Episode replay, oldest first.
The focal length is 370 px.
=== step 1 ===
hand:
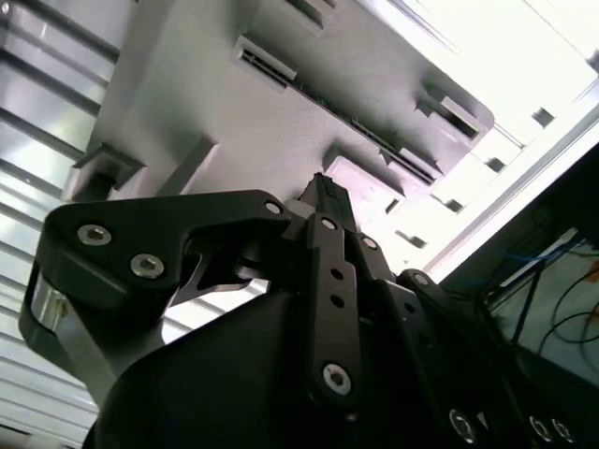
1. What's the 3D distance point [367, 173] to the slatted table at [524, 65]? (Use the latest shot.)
11.3 cm
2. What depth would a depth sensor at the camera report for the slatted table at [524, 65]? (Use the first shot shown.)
22.1 cm
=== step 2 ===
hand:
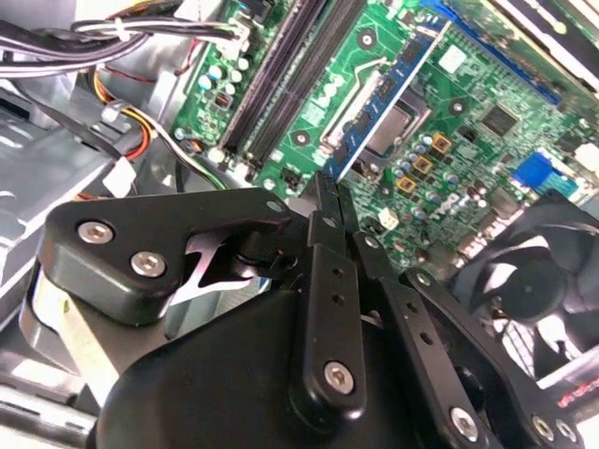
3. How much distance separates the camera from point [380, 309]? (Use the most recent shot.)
9.8 cm
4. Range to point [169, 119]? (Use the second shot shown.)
26.3 cm
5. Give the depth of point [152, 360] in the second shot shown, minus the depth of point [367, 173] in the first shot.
-18.2 cm
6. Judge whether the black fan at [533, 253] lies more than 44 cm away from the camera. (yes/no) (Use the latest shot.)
no
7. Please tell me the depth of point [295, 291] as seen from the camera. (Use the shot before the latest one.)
9.7 cm
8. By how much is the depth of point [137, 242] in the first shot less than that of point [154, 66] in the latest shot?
17.4 cm
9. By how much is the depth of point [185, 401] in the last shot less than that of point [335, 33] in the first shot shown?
15.4 cm
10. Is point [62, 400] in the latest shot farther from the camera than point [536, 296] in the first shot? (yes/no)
no
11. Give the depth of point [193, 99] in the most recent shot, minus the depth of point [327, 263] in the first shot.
15.2 cm
